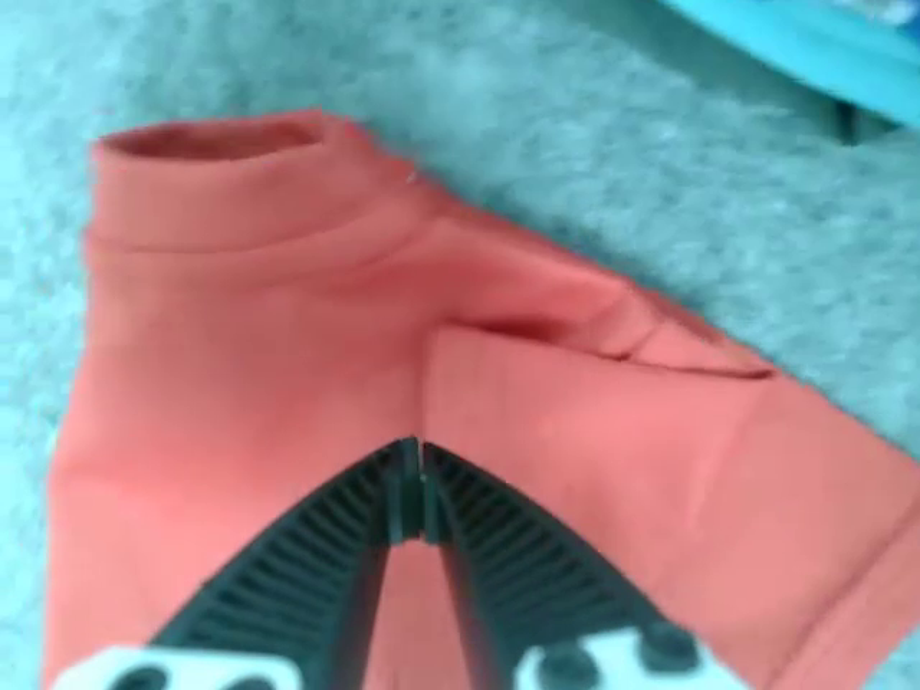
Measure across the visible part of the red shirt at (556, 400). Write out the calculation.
Actual size ~ 16.6 cm
Opposite edges: (72, 395), (829, 404)
Apparent size = sqrt((829 - 72)**2 + (404 - 395)**2) = 757 px
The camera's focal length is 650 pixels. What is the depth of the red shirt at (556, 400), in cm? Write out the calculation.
Depth = focal length * actual size / apparent size = 650 * 16.6 / 757 = 14.3 cm
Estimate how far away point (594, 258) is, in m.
0.15
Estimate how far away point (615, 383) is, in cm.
13.8
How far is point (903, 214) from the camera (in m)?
0.14
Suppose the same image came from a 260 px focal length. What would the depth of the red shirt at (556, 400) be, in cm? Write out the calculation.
Depth = focal length * actual size / apparent size = 260 * 16.6 / 757 = 5.7 cm
